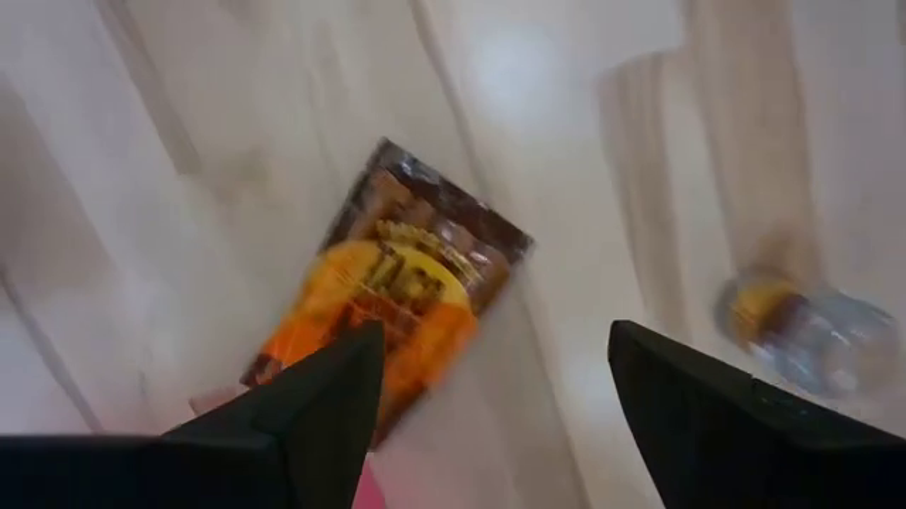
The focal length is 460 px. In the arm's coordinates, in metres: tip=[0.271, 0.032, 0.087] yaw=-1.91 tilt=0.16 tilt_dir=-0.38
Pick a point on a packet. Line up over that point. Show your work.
Packet: pixel (419, 255)
Going straight down, the gripper lands at: (479, 260)
Error right in the picture ≈ -0.026 m
Error up in the picture ≈ 0.004 m
Picture right, in the arm's axes = (cos(yaw), sin(yaw)) = (cos(-1.91), sin(-1.91)) = (-0.333, -0.943)
Picture up, in the arm's axes = (-sin(yaw), cos(yaw)) = (0.943, -0.333)
Move = error right × picture right + error up × picture up = -0.026 × (-0.333, -0.943) + 0.004 × (0.943, -0.333) = (0.012, 0.023) m
Target = tip + move = (0.271, 0.032) + (0.012, 0.023) = (0.283, 0.055) m
Length of the move = √(0.012² + 0.023²) = 0.026 m
Already lined up (within 0.02 m)? 0.026 ≥ 0.02, so no
